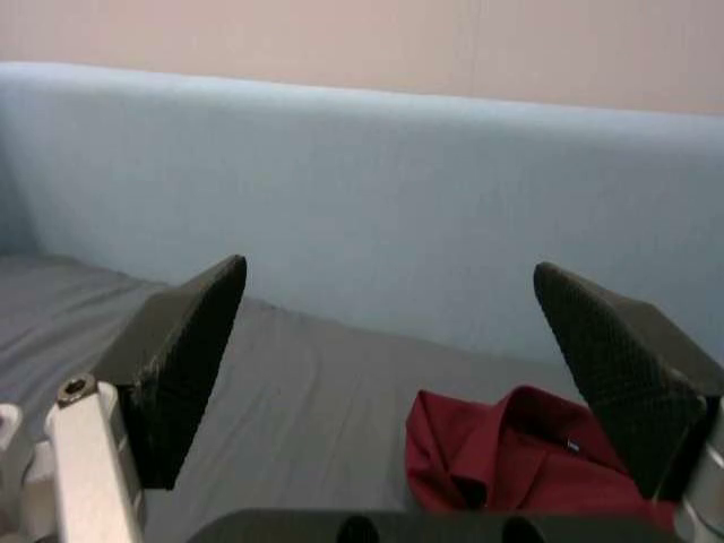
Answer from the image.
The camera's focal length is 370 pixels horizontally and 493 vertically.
Measured from the camera, is the shirt located at <520, 453> farther than the spot at pixel <59, 201>?

No

Measured from the camera, is the spot at pixel <428, 376> farther than the spot at pixel <645, 389>?

Yes

Measured from the camera, is the spot at pixel <128, 307> farther than the spot at pixel <619, 431>?

Yes

Measured from the camera, is the spot at pixel <220, 431> farther than the spot at pixel <299, 212>?

No

How far is the shirt located at <520, 453> away from the spot at pixel <299, 212>?

About 49.6 cm

